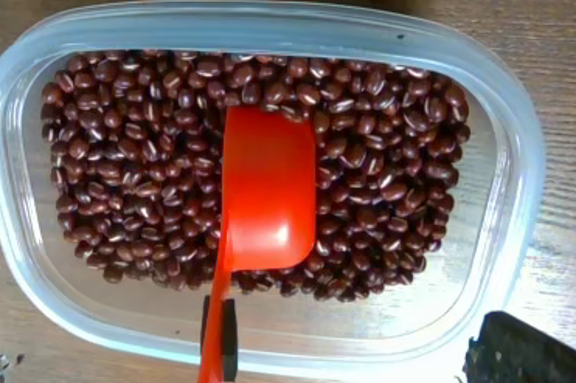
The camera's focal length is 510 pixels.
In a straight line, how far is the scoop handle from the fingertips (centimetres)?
2.2 cm
